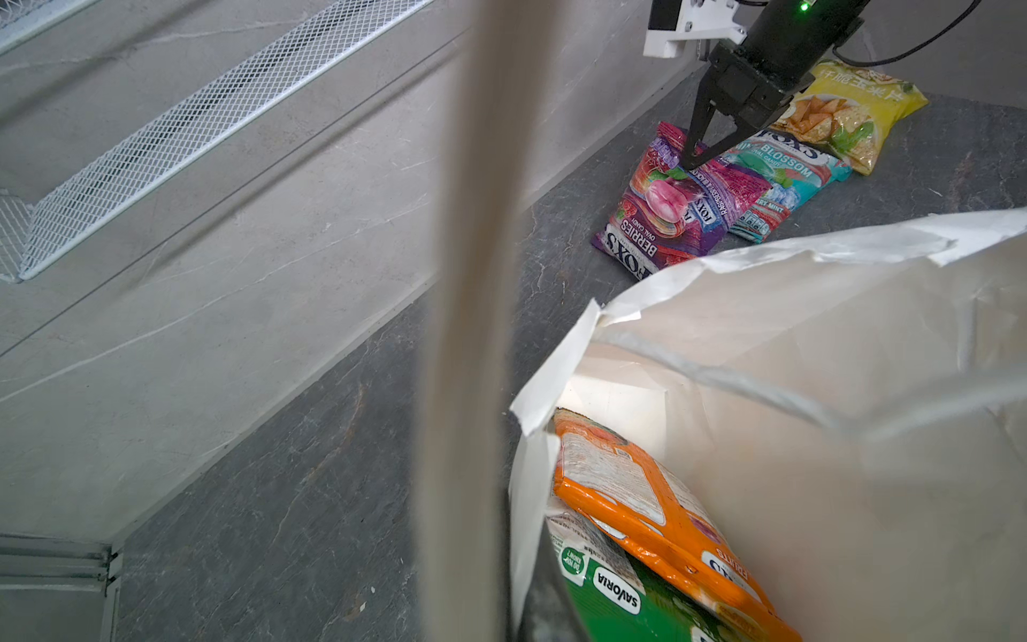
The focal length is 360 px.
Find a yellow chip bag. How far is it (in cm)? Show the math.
Position in the image: (843, 114)
Edges: (829, 152), (873, 70)
Span in pixels = √((873 - 829)² + (152 - 70)²) = 93 px
Physical span ≈ 10.9 cm
Depth = focal length × physical span / span in pixels = 360 × 10.9 / 93 = 42.2 cm
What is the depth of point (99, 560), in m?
0.463
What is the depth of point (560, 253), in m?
0.491
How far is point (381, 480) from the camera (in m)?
0.394
